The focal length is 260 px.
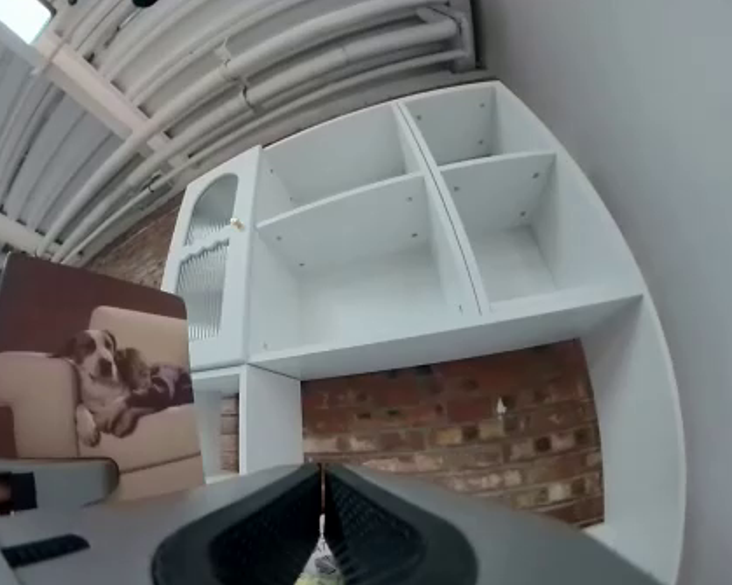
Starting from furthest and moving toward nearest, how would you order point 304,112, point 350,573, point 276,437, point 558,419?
point 304,112 > point 558,419 > point 276,437 > point 350,573

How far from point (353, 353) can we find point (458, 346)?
0.200 metres

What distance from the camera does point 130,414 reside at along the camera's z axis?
0.122 m

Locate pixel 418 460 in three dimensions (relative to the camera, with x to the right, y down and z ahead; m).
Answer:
(0.139, 0.397, 0.560)

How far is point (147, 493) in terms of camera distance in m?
0.107

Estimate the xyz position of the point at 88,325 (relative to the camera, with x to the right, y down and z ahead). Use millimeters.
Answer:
(-181, 15, 116)

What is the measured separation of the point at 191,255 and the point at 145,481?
0.610 metres

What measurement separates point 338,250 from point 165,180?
1.419m

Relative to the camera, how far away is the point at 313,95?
118.9 centimetres

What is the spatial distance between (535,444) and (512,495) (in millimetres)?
129

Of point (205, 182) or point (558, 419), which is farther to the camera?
point (205, 182)

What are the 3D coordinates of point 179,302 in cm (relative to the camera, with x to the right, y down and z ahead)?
(-16.2, 0.5, 19.5)

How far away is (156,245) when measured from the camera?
1.272 m

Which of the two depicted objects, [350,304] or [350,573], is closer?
[350,573]

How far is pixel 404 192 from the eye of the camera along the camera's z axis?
560mm

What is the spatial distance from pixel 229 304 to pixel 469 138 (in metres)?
0.830

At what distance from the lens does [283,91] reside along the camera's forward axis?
1129 mm

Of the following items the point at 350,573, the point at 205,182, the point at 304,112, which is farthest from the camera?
the point at 304,112

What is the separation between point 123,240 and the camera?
1.489 m

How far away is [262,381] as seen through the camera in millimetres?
464

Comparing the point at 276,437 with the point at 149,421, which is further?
the point at 276,437

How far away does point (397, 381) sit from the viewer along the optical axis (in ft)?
2.152

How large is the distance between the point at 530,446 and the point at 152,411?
72.4 cm
